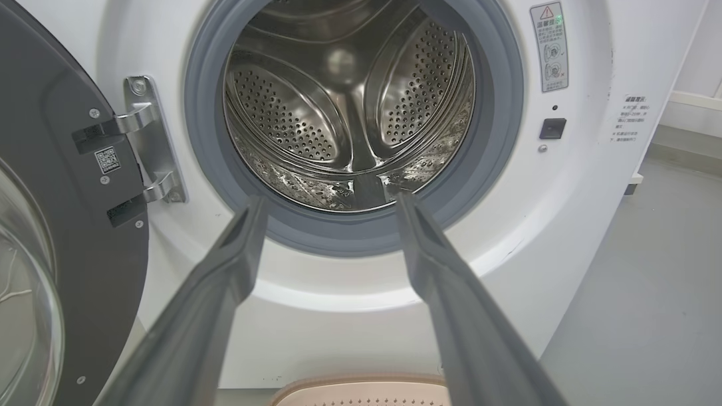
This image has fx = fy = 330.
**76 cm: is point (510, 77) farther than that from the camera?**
No

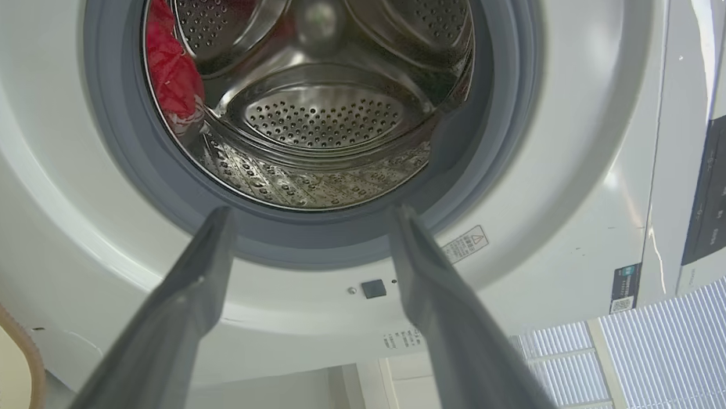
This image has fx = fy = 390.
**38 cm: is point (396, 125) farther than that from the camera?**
Yes

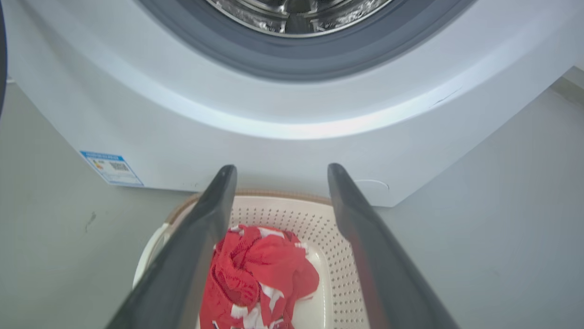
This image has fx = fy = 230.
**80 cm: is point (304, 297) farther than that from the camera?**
No

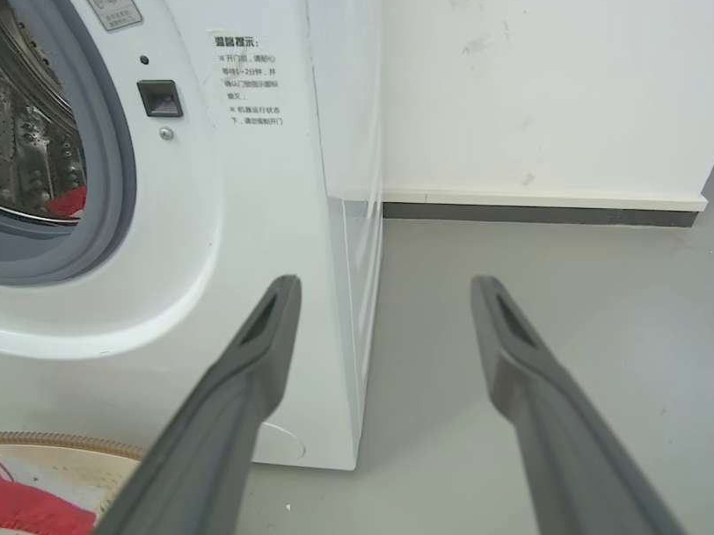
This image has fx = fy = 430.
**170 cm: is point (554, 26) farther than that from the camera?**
No

